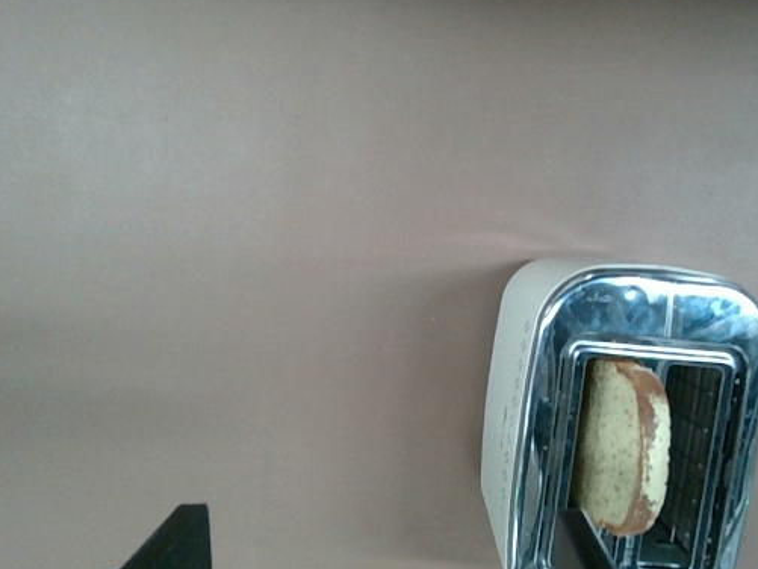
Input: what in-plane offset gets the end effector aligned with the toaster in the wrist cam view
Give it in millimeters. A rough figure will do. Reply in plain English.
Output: About 175 millimeters to the right and 27 millimeters up.
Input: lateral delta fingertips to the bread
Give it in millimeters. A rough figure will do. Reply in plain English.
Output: About 126 millimeters to the right.
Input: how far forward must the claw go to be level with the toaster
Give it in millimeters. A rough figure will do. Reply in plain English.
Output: 198 millimeters in the pointing direction.
